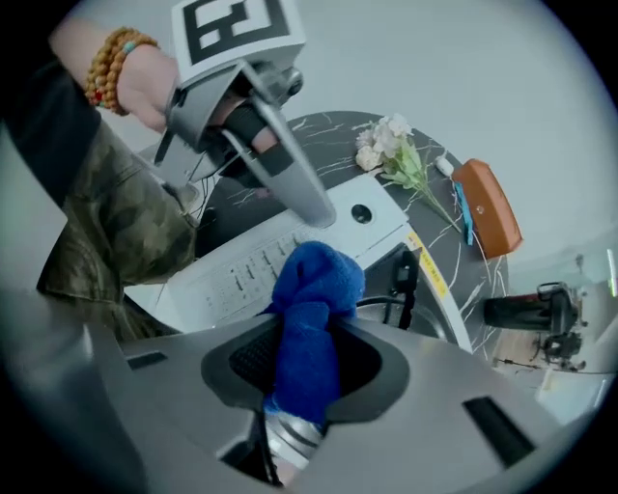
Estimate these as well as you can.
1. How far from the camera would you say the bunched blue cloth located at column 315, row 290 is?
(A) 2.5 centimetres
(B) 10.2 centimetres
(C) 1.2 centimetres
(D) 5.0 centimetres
(B) 10.2 centimetres
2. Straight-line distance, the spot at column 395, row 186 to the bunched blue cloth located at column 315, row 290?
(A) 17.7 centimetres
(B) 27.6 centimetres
(B) 27.6 centimetres
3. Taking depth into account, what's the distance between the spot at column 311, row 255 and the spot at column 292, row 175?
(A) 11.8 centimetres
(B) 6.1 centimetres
(B) 6.1 centimetres
